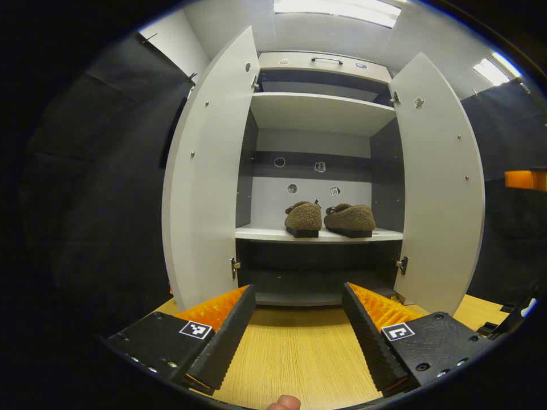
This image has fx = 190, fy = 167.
In camera coordinates, the cabinet at column 318, row 111 has a depth of 19.9 in.
The shelf at column 267, row 233 sits 17.1 in from the camera.
Point column 355, row 208 is at a depth of 14.6 in.
For point column 435, row 159 versus point column 337, row 91, the deeper object is point column 337, row 91.
The depth of point column 335, row 240 is 15.1 in.
The distance of the cabinet at column 318, row 111 from the shelf at column 267, row 233 is about 18.0 in.
Of point column 335, row 315 and point column 271, row 247, the more distant from the viewpoint is point column 271, row 247.
